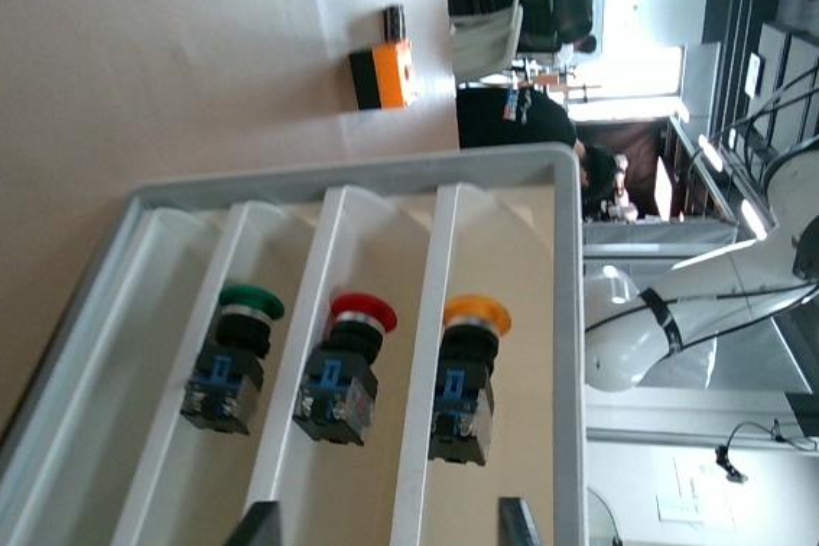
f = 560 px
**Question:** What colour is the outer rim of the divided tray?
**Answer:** The tray's outer rim is grey.

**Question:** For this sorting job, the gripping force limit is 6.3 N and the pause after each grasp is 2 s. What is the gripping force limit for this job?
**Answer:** 6.3 N

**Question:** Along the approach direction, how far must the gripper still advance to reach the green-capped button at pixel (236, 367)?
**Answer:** Approximately 12.4 cm

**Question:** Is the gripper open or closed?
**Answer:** The gripper is open, with a wide gap between its two fingers.

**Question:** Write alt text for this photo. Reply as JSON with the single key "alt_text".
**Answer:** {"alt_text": "Sideways view of a divided tray holding three push buttons in separate compartments, with a white robot arm and people in the background."}

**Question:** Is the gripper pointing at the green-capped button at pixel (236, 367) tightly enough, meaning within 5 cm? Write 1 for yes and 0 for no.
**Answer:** 0

